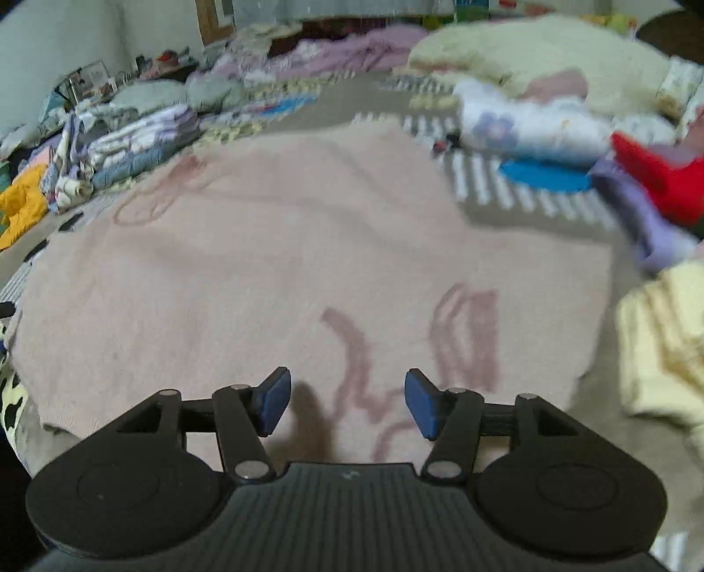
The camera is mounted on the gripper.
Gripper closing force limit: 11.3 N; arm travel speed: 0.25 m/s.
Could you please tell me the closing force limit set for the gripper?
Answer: 11.3 N
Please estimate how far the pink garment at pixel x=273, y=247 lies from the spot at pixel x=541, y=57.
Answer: ~743 millimetres
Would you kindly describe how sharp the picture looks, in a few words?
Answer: Somewhat soft and blurry
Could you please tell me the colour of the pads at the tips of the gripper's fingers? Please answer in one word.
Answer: Blue
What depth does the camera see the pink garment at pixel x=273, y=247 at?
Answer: ~257 millimetres
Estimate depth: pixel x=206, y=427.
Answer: ~81 millimetres
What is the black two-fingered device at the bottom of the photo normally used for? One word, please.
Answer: Gripping
